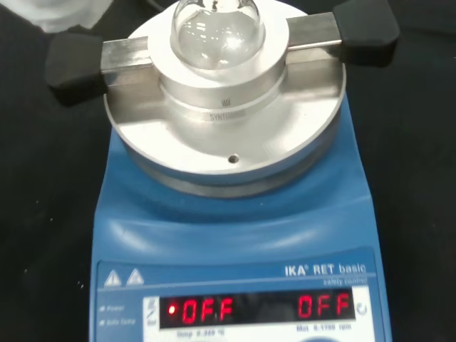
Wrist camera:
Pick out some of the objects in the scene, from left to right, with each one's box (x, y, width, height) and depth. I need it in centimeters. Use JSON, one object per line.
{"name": "blue hotplate stirrer", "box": [46, 0, 353, 342], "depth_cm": 25.3}
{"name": "round glass flask", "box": [171, 0, 94, 71], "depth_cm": 22.9}

